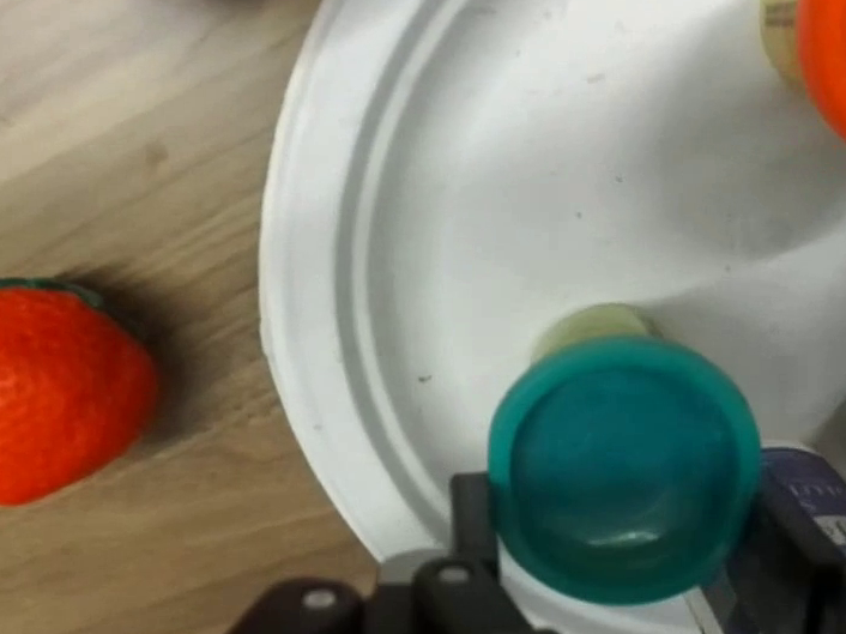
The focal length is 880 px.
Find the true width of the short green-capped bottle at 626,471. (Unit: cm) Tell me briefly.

Looks like 4.9 centimetres.

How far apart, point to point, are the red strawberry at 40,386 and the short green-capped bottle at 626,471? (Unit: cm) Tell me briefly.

My estimate is 11.7 centimetres.

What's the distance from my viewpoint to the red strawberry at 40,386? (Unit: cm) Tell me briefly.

Approximately 17.7 centimetres.

